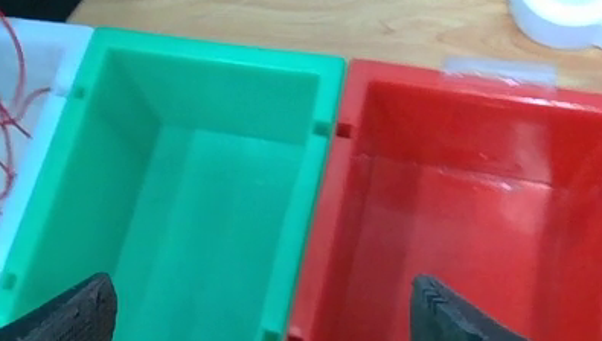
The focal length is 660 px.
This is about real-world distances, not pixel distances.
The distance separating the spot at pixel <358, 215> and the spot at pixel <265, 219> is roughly 5.3 cm.
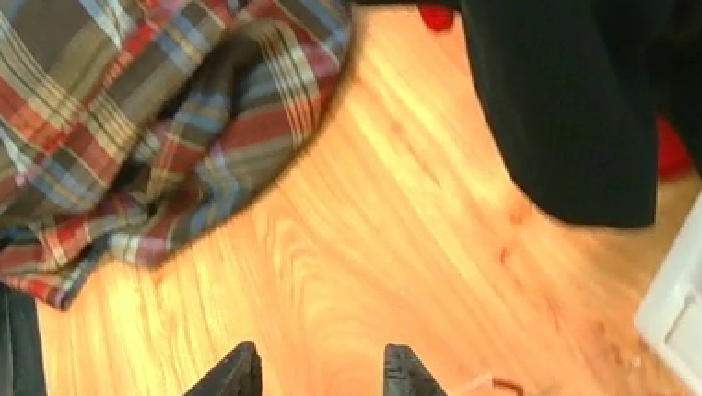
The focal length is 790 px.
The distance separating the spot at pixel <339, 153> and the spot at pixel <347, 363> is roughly 13.5 cm.
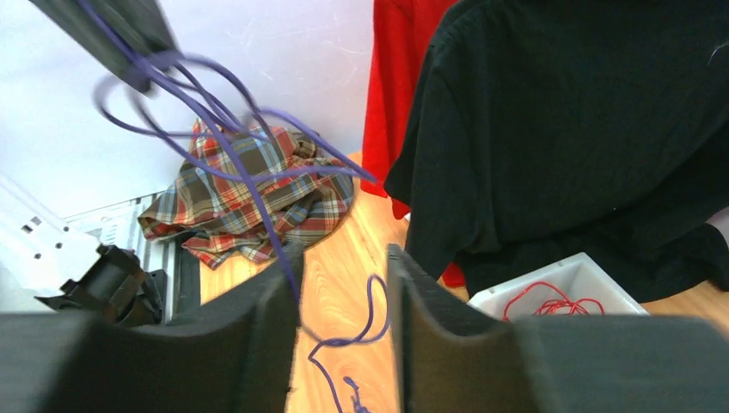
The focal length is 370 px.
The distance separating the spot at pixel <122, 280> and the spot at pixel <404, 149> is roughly 34.0 cm.
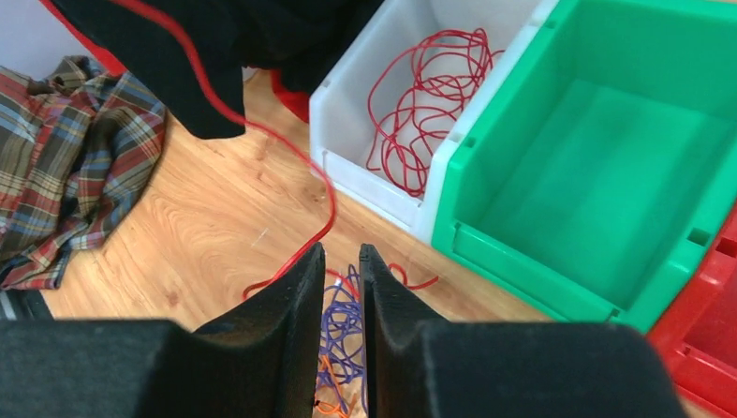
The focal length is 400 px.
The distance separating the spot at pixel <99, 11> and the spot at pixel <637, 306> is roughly 30.3 cm.
